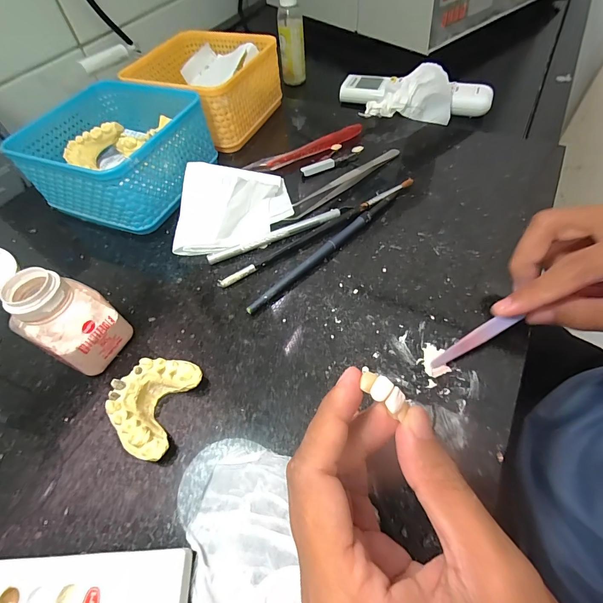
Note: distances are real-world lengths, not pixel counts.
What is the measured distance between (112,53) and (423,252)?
449mm

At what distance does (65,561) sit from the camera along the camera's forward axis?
0.510ft

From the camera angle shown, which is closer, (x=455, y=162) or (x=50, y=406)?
(x=50, y=406)

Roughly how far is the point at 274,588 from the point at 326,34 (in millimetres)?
685

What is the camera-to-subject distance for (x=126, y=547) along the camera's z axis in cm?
16.5

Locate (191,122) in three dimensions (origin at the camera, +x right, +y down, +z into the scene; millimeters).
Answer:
(-97, -160, 298)

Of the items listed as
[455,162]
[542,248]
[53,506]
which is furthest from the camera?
[455,162]

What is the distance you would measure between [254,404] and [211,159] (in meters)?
0.252

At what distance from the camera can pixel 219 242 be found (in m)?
0.272

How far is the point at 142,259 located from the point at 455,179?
28.1cm

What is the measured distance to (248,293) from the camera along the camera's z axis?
24.9cm

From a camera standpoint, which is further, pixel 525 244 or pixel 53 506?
pixel 525 244

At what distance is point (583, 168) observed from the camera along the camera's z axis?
1049 millimetres

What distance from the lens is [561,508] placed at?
0.960ft

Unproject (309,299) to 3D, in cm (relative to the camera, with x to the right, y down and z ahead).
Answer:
(0.6, -0.2, 24.2)

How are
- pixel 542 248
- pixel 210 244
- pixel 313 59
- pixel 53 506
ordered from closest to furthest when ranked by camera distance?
pixel 53 506
pixel 542 248
pixel 210 244
pixel 313 59

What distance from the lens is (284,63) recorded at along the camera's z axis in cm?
45.9

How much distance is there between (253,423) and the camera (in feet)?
0.642

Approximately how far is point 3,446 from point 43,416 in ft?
0.079

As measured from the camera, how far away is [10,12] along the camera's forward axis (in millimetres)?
434

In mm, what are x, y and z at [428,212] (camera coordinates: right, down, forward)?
(107, -75, 283)

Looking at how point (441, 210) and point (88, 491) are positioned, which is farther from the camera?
point (441, 210)

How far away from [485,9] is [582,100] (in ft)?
2.369
